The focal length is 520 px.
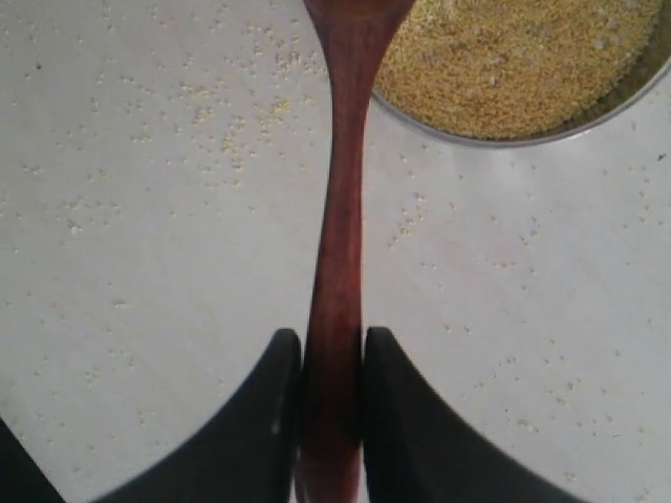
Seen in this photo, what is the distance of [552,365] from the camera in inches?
10.06

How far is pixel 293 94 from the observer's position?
25.9 centimetres

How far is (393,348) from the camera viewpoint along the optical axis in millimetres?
106

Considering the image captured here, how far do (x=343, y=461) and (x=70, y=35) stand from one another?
0.260m

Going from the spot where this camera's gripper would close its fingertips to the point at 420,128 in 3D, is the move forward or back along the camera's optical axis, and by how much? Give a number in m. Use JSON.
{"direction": "forward", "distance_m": 0.071}

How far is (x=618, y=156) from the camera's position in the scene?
24.7 cm

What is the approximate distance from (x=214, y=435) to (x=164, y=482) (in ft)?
0.042

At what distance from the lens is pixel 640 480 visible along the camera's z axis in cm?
25.5

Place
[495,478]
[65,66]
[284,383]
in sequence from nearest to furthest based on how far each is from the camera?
[495,478]
[284,383]
[65,66]

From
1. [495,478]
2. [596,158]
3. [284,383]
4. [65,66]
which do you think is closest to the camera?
[495,478]

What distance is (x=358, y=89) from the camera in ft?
0.431

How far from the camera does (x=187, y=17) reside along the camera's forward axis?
0.857ft

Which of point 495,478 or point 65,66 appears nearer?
point 495,478

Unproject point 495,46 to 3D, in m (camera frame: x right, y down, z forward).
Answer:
(0.066, -0.075, 0.214)

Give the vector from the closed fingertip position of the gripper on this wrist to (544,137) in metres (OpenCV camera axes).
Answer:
(0.076, -0.065, 0.066)

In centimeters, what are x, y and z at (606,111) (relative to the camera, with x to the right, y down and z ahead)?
(9.8, -4.2, 18.7)

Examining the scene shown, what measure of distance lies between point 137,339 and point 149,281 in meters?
0.031

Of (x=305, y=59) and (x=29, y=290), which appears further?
(x=29, y=290)

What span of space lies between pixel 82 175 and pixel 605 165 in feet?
0.856

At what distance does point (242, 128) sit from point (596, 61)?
0.524 feet

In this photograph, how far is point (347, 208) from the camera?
113 millimetres

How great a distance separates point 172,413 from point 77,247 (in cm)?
10.1

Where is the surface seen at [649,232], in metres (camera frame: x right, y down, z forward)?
(0.150, 0.001, 0.248)

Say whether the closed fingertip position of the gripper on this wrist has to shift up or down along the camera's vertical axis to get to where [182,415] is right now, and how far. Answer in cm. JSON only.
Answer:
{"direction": "down", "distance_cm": 6.6}

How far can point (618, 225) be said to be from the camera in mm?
249

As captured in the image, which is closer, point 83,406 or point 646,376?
point 646,376

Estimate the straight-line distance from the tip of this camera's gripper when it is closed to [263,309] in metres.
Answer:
0.151
